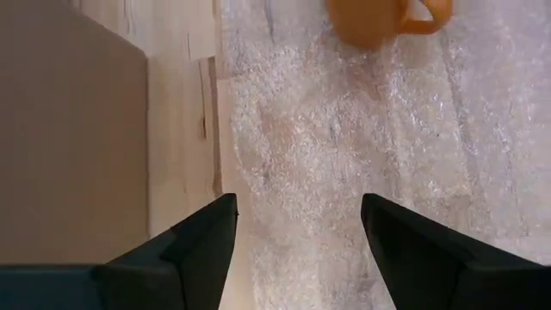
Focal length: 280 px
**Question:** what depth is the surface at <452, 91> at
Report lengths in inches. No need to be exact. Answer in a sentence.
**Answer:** In camera coordinates, the surface at <452, 91> has a depth of 9 in.

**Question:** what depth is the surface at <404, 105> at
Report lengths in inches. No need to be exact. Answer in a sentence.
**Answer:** In camera coordinates, the surface at <404, 105> has a depth of 10 in.

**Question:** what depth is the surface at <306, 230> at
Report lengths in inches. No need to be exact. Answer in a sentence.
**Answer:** In camera coordinates, the surface at <306, 230> has a depth of 10 in.

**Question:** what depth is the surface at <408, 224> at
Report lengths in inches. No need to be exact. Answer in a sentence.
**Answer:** In camera coordinates, the surface at <408, 224> has a depth of 3 in.

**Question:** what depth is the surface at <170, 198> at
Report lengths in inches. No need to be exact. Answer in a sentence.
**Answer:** In camera coordinates, the surface at <170, 198> has a depth of 12 in.

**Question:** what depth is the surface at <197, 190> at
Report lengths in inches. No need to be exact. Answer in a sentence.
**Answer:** In camera coordinates, the surface at <197, 190> has a depth of 12 in.

